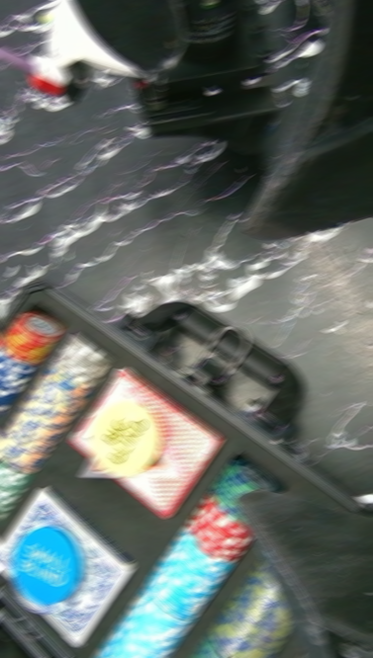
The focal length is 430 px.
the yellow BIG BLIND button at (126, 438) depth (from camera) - 28.2 cm
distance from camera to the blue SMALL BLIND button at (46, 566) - 27.7 cm
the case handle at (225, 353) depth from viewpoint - 33.5 cm
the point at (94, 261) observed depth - 41.4 cm
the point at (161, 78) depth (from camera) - 29.9 cm
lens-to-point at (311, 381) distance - 33.6 cm
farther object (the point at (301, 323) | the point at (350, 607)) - The point at (301, 323)
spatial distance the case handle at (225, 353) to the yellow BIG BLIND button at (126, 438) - 10.3 cm
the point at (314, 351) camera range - 34.2 cm
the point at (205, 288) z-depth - 37.9 cm
